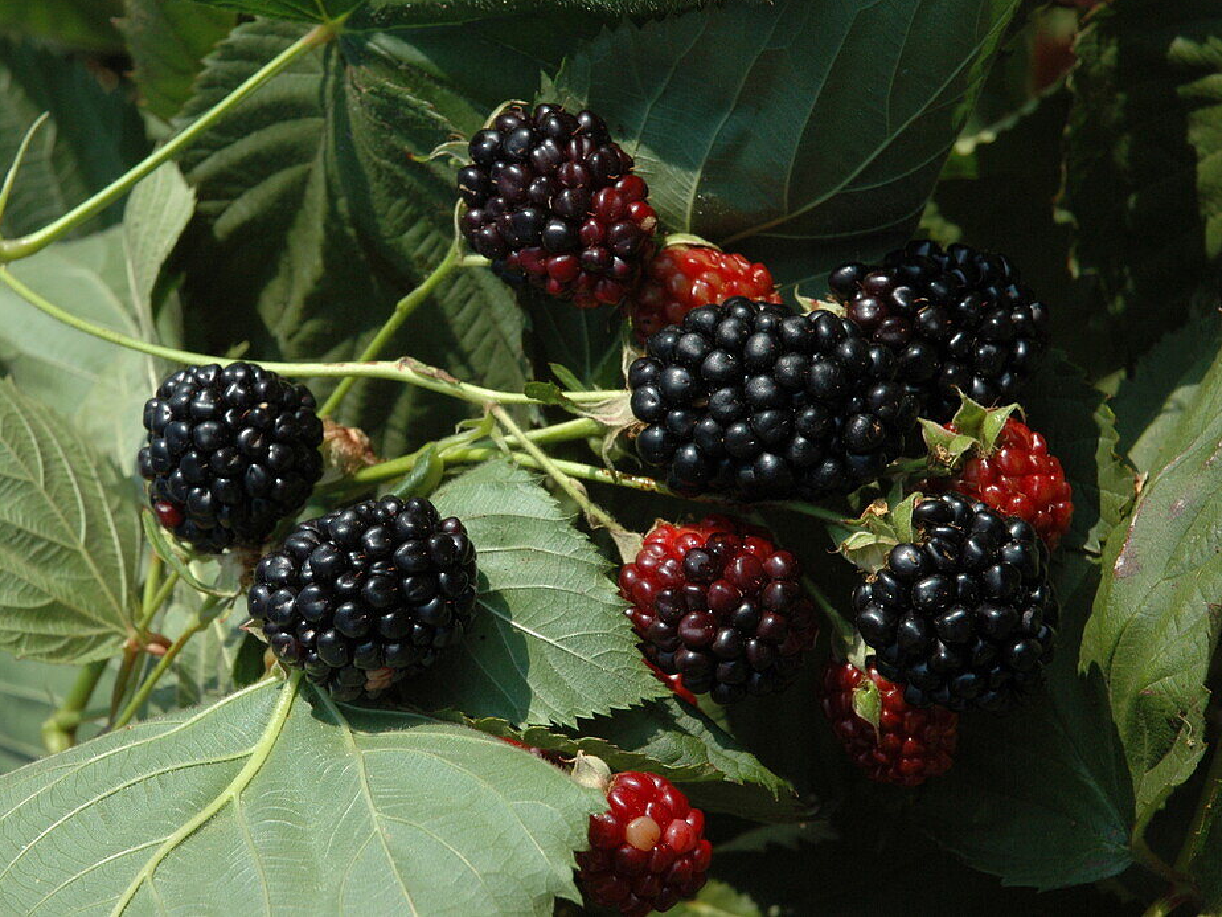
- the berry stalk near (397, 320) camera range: 20.2 cm
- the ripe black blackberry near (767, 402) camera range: 16.9 cm
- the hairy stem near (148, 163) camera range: 20.3 cm
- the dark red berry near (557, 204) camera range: 18.2 cm
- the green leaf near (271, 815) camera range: 17.9 cm
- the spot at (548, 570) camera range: 18.4 cm
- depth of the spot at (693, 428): 17.2 cm
